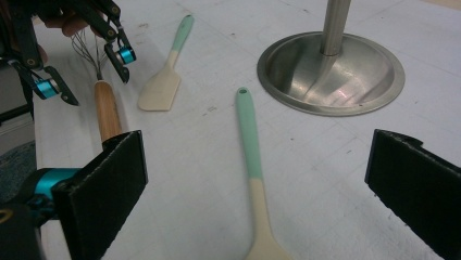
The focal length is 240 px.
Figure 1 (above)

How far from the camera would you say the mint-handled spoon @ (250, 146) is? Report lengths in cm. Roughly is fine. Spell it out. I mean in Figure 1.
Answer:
nineteen centimetres
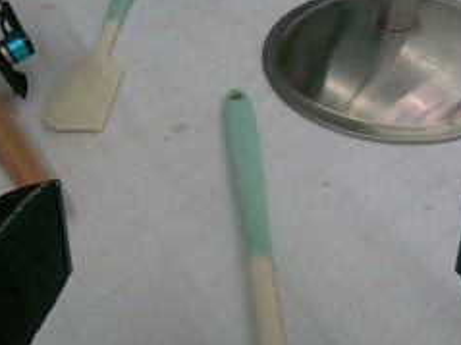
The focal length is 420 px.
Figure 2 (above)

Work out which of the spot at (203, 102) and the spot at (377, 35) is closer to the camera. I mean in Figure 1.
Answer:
the spot at (203, 102)
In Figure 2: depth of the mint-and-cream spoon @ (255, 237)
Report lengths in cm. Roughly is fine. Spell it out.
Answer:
seventeen centimetres
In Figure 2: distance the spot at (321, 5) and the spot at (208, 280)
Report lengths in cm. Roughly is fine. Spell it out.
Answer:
twenty-one centimetres
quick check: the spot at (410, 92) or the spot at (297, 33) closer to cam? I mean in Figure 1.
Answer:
the spot at (410, 92)
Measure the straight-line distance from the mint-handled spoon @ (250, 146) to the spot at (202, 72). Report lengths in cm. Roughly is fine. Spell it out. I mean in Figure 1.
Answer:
thirteen centimetres
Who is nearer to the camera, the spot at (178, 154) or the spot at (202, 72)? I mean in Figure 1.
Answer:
the spot at (178, 154)
